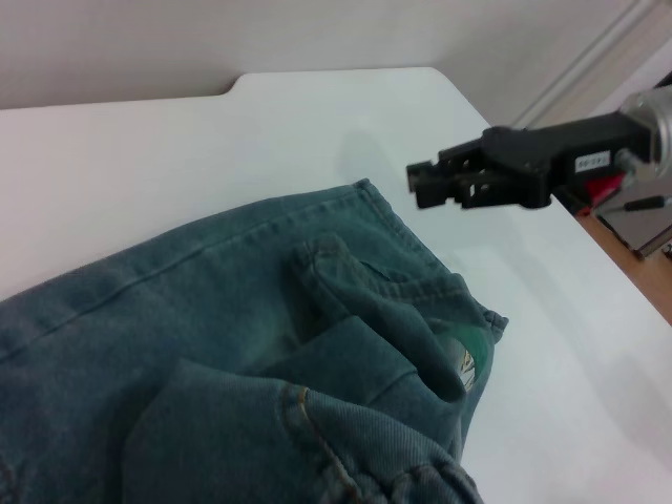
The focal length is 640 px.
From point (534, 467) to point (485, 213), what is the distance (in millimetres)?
289

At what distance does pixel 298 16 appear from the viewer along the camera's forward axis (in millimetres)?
552

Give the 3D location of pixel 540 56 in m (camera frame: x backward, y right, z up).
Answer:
(-1.169, 0.382, 0.360)

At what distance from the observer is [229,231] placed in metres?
0.42

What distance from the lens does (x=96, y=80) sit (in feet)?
1.49

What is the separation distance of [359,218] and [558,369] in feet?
0.72

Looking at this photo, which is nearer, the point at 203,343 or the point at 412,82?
the point at 203,343

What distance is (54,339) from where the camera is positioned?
304mm

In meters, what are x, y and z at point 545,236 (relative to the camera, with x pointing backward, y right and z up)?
(-0.721, 0.243, 0.020)

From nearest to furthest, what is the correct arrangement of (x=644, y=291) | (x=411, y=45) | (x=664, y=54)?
1. (x=411, y=45)
2. (x=664, y=54)
3. (x=644, y=291)

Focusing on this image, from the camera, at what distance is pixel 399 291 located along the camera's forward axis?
1.531ft

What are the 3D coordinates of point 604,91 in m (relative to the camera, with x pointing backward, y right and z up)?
(-2.051, 0.874, 0.517)

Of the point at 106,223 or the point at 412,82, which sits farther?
the point at 412,82

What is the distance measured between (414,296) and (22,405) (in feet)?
0.89

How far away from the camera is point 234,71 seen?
0.56 meters

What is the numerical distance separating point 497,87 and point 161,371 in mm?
983

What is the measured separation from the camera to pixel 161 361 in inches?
13.06

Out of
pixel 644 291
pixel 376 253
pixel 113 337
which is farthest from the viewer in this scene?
pixel 644 291

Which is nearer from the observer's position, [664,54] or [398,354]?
[398,354]

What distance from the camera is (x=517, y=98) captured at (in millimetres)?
1326

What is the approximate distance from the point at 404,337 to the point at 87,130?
0.794 feet

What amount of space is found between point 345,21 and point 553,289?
0.34 m

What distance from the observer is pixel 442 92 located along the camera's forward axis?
2.690 feet
